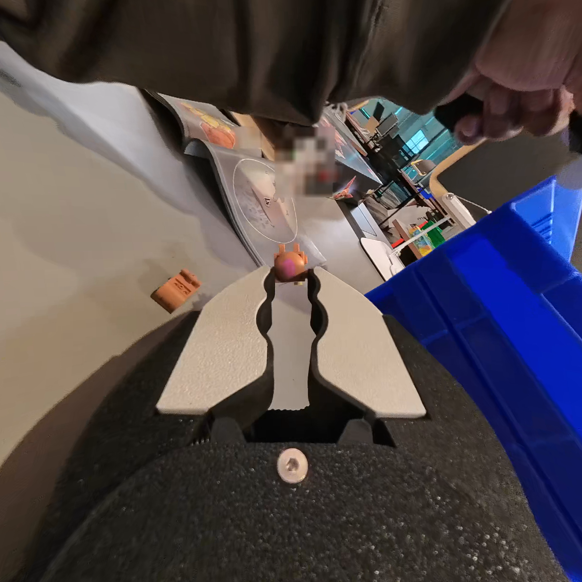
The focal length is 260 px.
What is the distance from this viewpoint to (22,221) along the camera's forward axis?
5.49 inches

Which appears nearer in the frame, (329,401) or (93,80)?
(329,401)

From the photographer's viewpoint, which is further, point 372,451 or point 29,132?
point 29,132

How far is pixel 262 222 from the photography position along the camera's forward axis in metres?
0.29

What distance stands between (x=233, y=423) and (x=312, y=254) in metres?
0.29

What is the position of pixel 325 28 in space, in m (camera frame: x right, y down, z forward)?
(0.016, -0.125, 0.120)

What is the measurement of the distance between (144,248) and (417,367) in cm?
18.2

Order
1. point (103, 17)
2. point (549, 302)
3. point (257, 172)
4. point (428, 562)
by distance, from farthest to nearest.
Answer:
point (257, 172) → point (549, 302) → point (103, 17) → point (428, 562)

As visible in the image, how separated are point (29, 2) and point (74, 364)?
154 mm

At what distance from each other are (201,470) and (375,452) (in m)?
0.03

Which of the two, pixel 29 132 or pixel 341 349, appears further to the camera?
pixel 29 132

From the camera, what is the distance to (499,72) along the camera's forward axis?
5.45 inches

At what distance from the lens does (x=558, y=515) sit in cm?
13.9

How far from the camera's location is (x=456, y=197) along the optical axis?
0.48m

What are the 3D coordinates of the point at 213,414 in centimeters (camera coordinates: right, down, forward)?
(-1.9, 3.0, 6.3)

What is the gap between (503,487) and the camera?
5.2cm

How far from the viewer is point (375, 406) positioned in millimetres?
65

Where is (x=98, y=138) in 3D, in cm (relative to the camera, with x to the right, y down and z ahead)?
(-15.6, -12.4, 20.6)

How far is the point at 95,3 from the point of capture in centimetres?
9.7

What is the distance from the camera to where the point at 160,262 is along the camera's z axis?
0.18 m

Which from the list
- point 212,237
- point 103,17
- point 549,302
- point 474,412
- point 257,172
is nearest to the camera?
point 474,412

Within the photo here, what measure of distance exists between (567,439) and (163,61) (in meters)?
0.29

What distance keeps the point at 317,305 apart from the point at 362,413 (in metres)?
0.04
